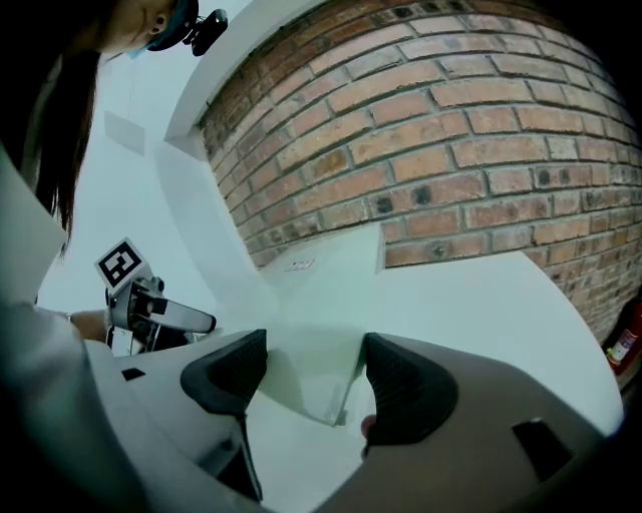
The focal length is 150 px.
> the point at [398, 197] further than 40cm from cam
no
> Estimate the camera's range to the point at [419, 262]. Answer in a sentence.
That's 30.0cm.
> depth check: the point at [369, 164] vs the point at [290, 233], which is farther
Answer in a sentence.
The more distant is the point at [290, 233].
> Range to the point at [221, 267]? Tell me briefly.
Depth: 47.5cm.
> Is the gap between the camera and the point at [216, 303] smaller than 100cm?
yes
